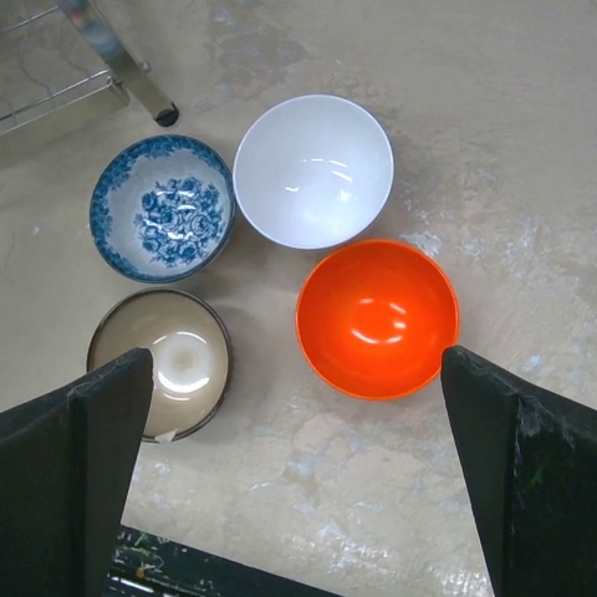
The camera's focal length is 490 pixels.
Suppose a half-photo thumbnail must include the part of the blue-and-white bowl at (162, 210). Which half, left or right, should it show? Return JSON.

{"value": "left"}

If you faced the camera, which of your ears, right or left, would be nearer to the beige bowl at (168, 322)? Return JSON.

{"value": "right"}

